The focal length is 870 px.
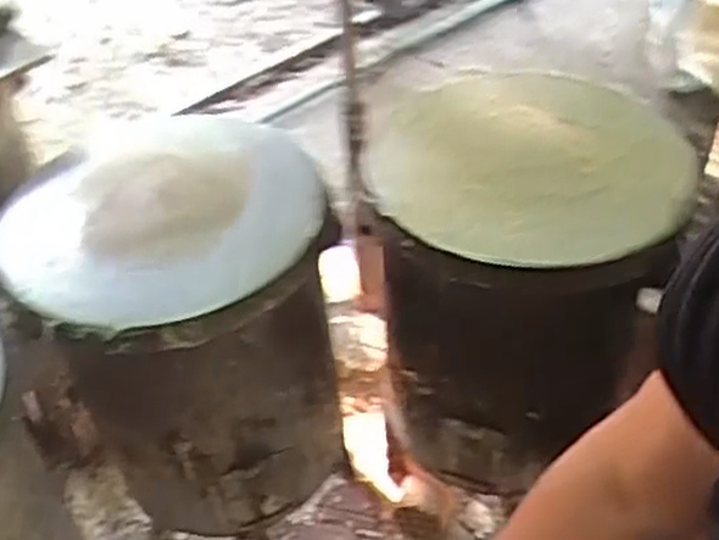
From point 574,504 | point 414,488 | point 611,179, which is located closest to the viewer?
point 574,504

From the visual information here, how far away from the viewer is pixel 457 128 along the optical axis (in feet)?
3.698

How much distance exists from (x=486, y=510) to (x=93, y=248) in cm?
100.7

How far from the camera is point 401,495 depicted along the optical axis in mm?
1722

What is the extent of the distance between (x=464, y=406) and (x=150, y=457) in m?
0.436

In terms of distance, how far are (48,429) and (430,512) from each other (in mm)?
799

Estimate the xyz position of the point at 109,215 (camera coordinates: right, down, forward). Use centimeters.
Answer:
(-31.1, -6.8, 107.9)

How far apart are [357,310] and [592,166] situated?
106.0 centimetres

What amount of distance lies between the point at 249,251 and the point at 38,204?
12.73 inches

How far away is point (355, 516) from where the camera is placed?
5.598 ft

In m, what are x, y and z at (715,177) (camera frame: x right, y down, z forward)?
(0.551, -0.143, 1.353)

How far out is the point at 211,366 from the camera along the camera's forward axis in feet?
3.408

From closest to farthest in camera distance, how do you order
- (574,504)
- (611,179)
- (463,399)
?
(574,504)
(611,179)
(463,399)

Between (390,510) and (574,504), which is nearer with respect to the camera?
(574,504)

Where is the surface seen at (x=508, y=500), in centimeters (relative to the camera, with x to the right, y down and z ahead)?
(23.4, 36.1, 135.5)

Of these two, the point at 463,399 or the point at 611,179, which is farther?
the point at 463,399

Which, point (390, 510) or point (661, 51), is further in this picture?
point (661, 51)

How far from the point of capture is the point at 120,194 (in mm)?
1108

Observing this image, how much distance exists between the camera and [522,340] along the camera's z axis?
3.625 feet

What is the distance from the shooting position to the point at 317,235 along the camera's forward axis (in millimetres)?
1068

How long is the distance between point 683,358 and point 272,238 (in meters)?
0.751

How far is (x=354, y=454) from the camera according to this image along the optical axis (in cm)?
180.4

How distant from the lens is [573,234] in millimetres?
1015
